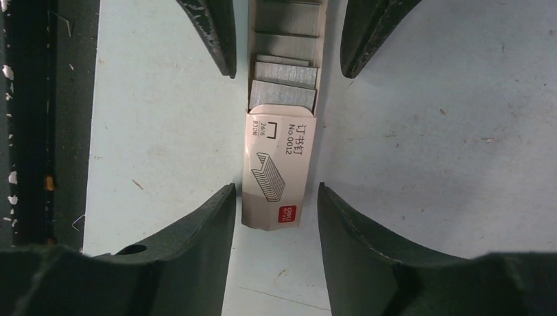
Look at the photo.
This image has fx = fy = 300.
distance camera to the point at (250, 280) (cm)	17.8
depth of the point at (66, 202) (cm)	17.6
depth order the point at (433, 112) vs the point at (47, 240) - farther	point at (47, 240)
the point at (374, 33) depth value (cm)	9.0
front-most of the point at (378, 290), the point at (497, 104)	point at (378, 290)
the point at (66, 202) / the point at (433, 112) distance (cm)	21.0
